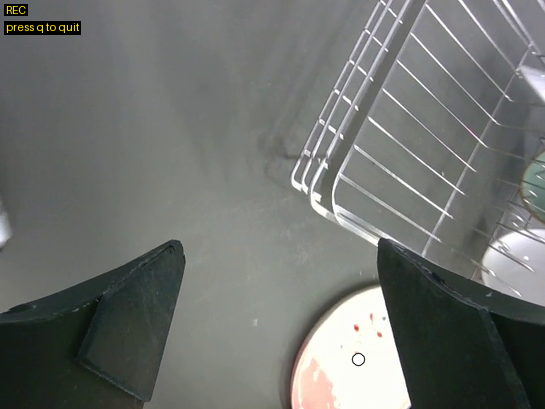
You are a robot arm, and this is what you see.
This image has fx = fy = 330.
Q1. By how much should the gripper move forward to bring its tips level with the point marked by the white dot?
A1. 33 millimeters

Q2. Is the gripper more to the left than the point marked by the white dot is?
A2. yes

